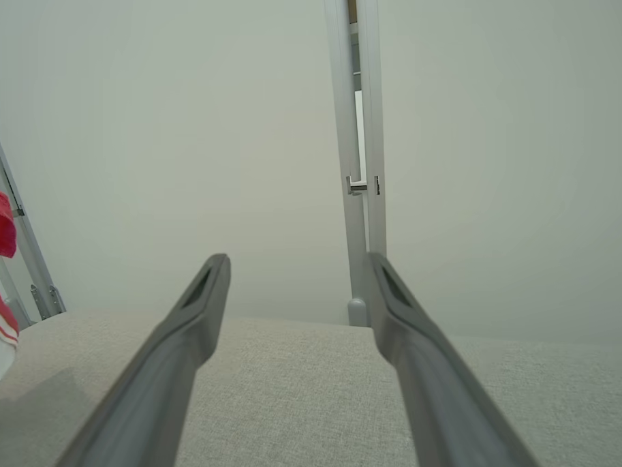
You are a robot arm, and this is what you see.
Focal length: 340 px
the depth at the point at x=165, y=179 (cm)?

77.0 centimetres.

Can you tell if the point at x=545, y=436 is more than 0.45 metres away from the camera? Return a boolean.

False

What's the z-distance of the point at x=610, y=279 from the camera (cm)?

57.2 centimetres.

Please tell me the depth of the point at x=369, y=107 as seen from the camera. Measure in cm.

59.6 centimetres.

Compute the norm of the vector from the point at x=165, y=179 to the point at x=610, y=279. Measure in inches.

34.5 inches.

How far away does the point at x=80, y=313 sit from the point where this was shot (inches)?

21.5 inches.

